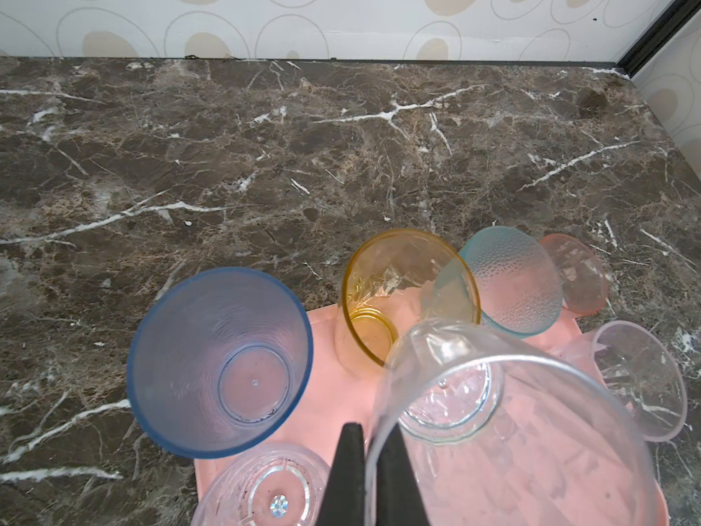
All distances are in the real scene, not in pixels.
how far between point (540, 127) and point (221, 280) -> 50.5 cm
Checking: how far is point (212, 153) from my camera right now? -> 37.1 cm
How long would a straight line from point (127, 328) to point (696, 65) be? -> 90.2 cm
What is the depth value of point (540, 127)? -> 47.5 cm
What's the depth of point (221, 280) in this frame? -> 17.7 cm
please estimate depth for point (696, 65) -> 52.6 cm
